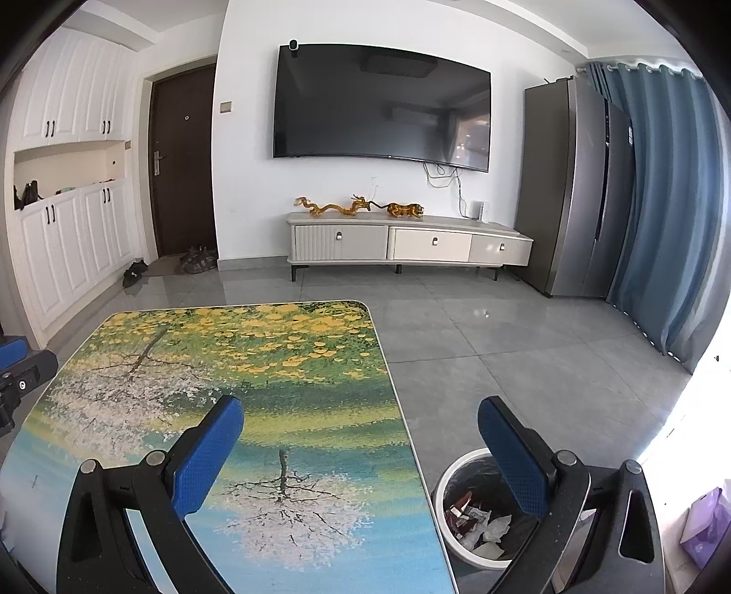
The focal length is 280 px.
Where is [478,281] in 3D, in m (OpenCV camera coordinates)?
(0.870, -0.273, 1.948)

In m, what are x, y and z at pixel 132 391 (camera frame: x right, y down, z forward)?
(-0.317, 0.102, 0.286)

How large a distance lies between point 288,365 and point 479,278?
6.441 feet

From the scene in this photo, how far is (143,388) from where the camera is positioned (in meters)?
0.295

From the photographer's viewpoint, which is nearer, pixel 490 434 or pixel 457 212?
pixel 490 434

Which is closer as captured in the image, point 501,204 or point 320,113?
point 320,113

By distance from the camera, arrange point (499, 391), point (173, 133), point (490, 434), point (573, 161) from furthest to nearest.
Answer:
point (173, 133) → point (573, 161) → point (499, 391) → point (490, 434)

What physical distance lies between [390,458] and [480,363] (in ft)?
3.245

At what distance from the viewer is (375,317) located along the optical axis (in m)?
1.426

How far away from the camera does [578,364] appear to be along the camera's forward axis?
1.094m

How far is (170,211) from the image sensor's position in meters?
2.169

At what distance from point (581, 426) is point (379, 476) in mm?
1010

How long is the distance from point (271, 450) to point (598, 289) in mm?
2656

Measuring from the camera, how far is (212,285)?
1719 millimetres

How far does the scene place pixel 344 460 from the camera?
24.2 centimetres

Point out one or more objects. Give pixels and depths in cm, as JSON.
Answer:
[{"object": "bin", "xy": [440, 484], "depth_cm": 39.8}]

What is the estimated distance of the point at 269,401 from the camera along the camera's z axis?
1.002ft

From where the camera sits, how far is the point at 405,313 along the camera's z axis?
1.476m
